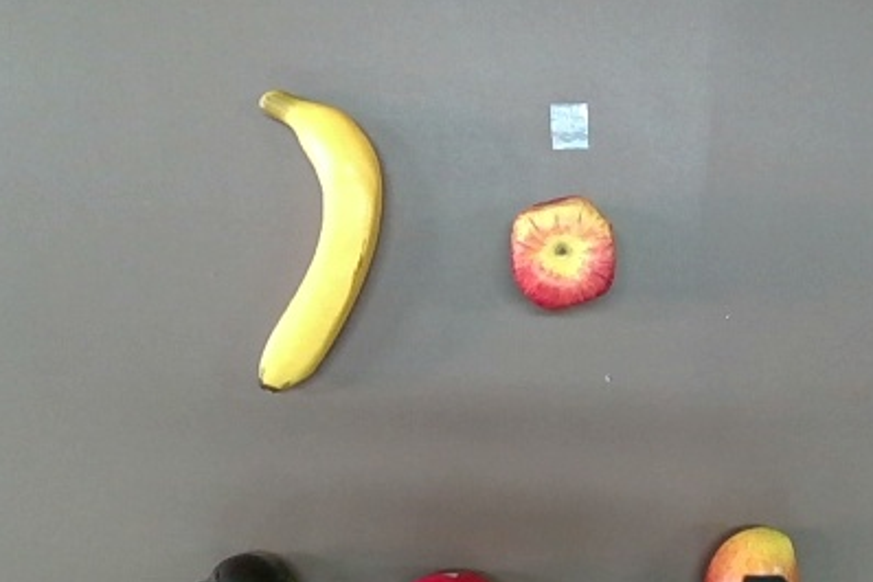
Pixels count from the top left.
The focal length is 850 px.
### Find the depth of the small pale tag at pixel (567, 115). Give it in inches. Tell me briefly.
From the lens, the small pale tag at pixel (567, 115) is about 22.0 in away.

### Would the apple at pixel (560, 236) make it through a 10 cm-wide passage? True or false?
true

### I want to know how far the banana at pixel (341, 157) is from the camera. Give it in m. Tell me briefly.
The camera is separated from the banana at pixel (341, 157) by 0.528 m.

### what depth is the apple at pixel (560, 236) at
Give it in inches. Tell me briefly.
The apple at pixel (560, 236) appears at a camera distance of 19.8 in.

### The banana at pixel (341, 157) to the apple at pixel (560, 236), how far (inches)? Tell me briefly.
Between the banana at pixel (341, 157) and the apple at pixel (560, 236), the distance is 5.8 in.

